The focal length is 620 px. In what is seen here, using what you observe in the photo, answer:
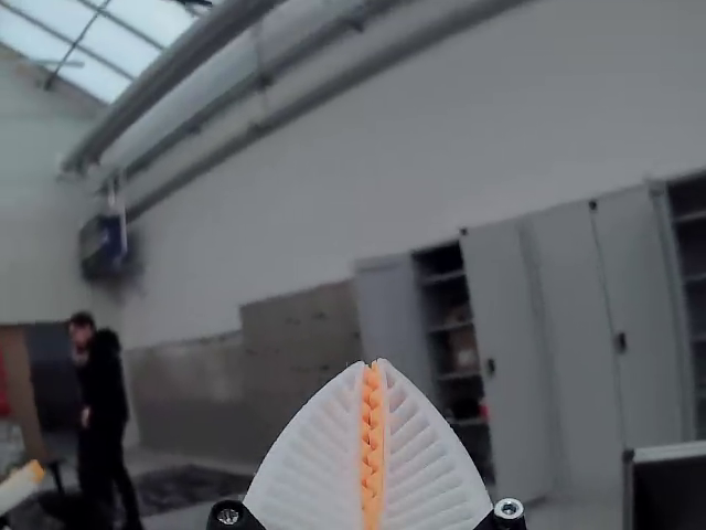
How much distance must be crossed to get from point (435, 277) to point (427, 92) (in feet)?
4.86

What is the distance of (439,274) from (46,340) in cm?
433.7

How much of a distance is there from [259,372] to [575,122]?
3697 mm

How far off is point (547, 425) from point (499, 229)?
4.357 feet

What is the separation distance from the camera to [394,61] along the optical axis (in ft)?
15.98

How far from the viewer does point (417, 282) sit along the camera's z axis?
14.739 feet

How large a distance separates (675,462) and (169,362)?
6.28 m

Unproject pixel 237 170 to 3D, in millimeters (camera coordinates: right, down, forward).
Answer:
(-1299, -1112, 6257)

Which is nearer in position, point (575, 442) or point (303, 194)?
point (575, 442)

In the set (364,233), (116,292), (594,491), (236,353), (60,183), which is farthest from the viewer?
(116,292)

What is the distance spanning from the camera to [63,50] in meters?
5.98

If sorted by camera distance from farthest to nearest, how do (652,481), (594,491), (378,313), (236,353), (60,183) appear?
(60,183) > (236,353) > (378,313) > (594,491) > (652,481)

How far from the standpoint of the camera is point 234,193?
20.660 ft

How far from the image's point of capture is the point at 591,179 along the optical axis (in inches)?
147.25

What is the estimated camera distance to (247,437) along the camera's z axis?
591.2 cm

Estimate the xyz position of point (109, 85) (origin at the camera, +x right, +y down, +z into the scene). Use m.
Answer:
(-3.309, -2.510, 7.036)

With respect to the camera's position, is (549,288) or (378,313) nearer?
(549,288)

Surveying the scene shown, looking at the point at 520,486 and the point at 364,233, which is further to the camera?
the point at 364,233

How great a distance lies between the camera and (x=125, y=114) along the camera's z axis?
6340 millimetres

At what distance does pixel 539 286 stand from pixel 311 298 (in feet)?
7.08

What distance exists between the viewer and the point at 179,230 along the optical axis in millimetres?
7027

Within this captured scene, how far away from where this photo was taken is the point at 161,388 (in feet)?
22.94

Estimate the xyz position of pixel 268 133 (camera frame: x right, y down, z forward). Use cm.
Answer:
(-92.8, -143.7, 594.5)
